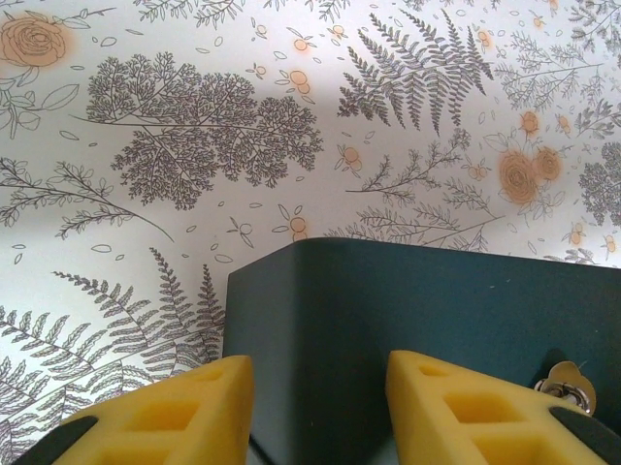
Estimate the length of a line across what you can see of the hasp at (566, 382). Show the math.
Actual size ≈ 1.6 cm
Edges: (548, 373), (595, 396)
Size in the image = √((595 - 548)² + (396 - 373)²) = 52 px
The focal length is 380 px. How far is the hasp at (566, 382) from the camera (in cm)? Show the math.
Depth = focal length × actual size / size in the image = 380 × 1.6 / 52 = 11.7 cm
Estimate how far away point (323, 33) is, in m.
0.257
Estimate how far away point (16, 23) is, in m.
0.188
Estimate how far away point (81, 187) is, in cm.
18.7
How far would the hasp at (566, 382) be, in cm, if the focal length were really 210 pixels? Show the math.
Depth = focal length × actual size / size in the image = 210 × 1.6 / 52 = 6.5 cm
